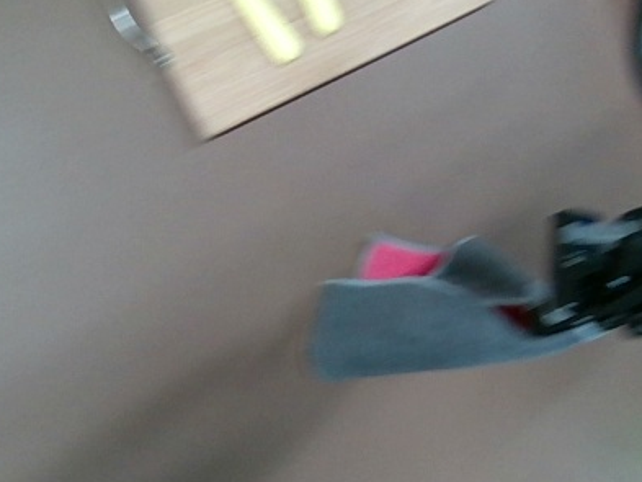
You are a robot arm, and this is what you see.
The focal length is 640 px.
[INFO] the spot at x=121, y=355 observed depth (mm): 479
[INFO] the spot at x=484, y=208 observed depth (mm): 611
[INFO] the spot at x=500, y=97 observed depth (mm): 625
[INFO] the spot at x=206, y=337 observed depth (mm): 508
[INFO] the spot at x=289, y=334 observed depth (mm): 539
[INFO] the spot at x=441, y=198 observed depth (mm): 589
